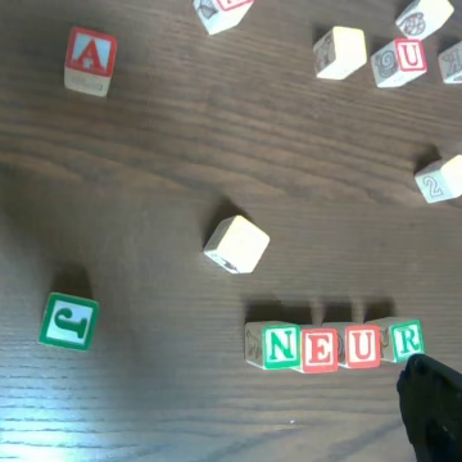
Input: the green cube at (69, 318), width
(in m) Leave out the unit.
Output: 0.03
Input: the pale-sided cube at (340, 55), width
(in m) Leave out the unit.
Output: 0.04
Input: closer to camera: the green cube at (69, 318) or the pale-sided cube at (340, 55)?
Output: green cube
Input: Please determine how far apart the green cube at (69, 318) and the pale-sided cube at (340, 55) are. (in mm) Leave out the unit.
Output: 287
